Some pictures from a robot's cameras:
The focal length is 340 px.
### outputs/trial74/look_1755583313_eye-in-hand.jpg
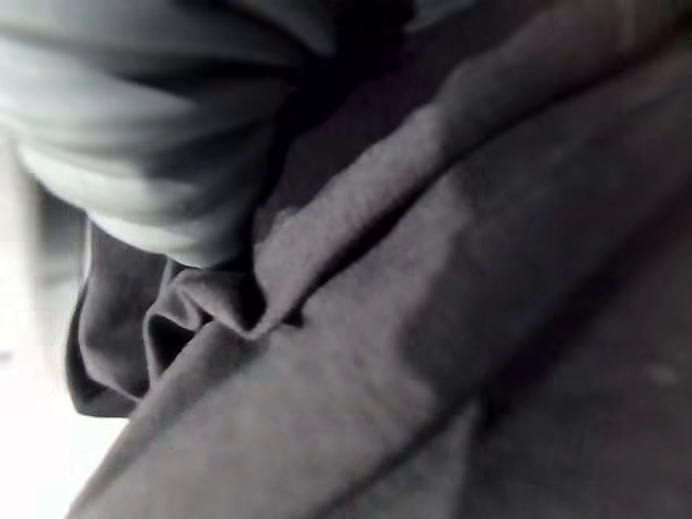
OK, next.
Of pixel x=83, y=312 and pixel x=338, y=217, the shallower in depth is pixel x=338, y=217.
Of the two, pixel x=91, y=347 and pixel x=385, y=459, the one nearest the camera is pixel x=385, y=459.
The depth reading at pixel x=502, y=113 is 2.2 in.
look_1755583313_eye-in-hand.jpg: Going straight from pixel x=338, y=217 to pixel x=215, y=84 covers 1.1 in.
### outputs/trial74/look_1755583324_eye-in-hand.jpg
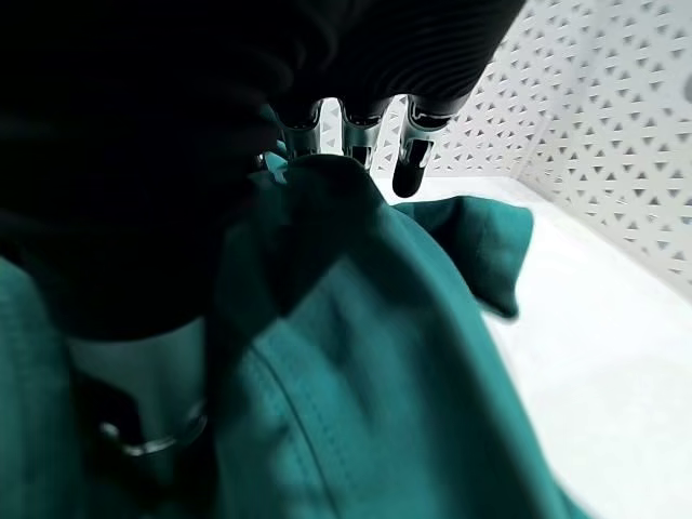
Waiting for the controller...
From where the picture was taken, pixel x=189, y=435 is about 3.3 in away.
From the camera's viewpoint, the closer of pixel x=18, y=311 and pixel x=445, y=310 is pixel x=445, y=310.
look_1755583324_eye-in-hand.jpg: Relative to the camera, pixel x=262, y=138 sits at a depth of 2.6 in.
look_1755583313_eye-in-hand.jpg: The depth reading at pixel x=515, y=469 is 1.7 in.
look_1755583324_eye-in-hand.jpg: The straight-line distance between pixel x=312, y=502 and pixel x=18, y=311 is 4.4 in.
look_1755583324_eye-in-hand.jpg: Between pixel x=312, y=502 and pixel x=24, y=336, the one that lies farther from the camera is pixel x=24, y=336.
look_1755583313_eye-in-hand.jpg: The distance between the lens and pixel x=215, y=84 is 2.1 in.
